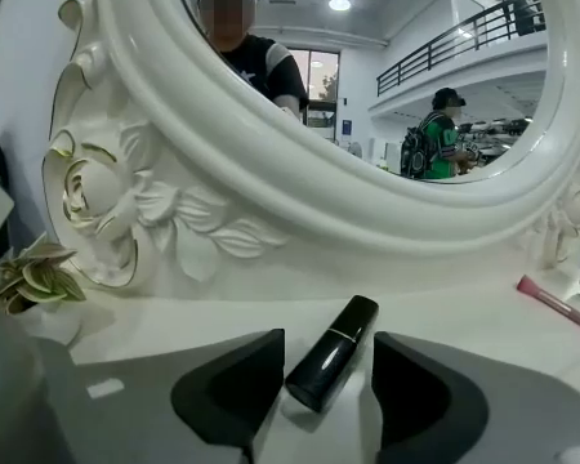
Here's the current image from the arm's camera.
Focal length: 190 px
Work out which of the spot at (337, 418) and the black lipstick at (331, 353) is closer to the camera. spot at (337, 418)
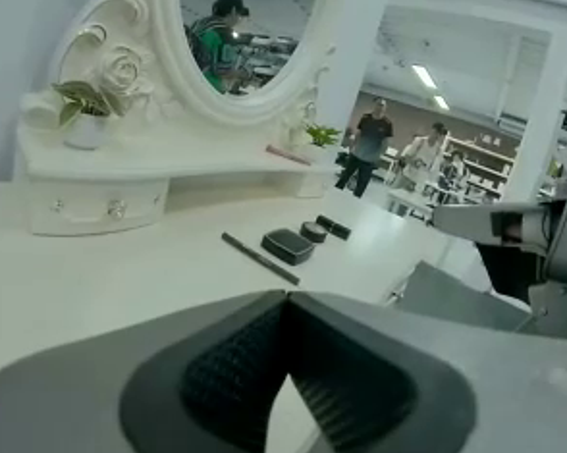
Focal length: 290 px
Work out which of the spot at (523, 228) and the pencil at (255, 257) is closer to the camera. spot at (523, 228)
